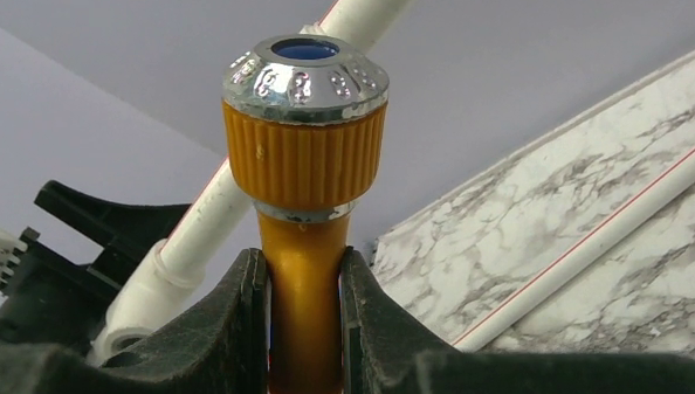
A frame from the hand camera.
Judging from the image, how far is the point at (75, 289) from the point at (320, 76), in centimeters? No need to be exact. 27 centimeters
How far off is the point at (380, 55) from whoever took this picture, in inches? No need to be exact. 27 inches
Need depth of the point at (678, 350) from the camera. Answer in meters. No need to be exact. 0.42 meters
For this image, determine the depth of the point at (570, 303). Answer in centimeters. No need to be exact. 53 centimeters
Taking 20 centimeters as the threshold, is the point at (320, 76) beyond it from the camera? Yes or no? no
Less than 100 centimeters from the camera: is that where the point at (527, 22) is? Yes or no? yes
